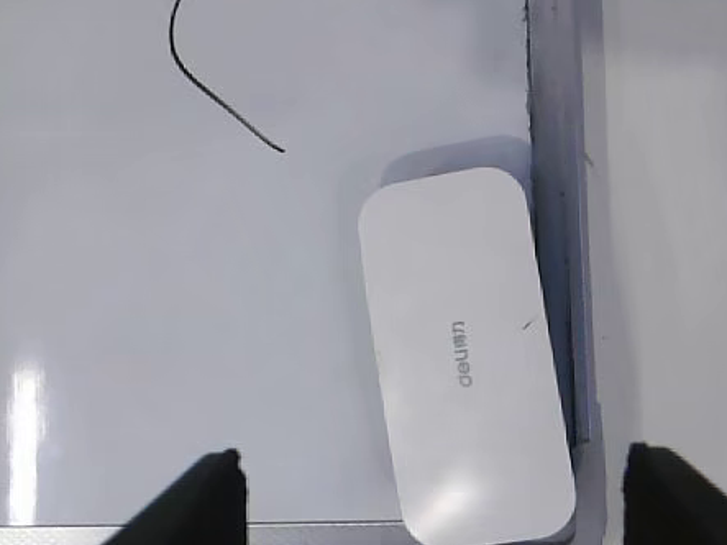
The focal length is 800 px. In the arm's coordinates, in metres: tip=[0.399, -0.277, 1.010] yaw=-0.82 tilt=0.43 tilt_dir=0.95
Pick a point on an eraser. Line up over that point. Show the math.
Eraser: at (466, 357)
Where the gripper would land: (461, 399)
Error right in the picture ~ 0.002 m
Error up in the picture ~ 0.016 m
Picture right, in the arm's axes = (cos(yaw), sin(yaw)) = (cos(-0.82), sin(-0.82)) = (0.682, -0.731)
Picture up, in the arm's axes = (-sin(yaw), cos(yaw)) = (0.731, 0.682)
Move = error right * picture right + error up * picture up = 0.002 * (0.682, -0.731) + 0.016 * (0.731, 0.682) = (0.013, 0.009) m
Target = tip + move = (0.399, -0.277) + (0.013, 0.009) = (0.412, -0.268) m
Distance to move = sqrt(0.013**2 + 0.009**2) = 0.016 m
Lined up already (within 0.02 m)? 0.016 < 0.02, so yes
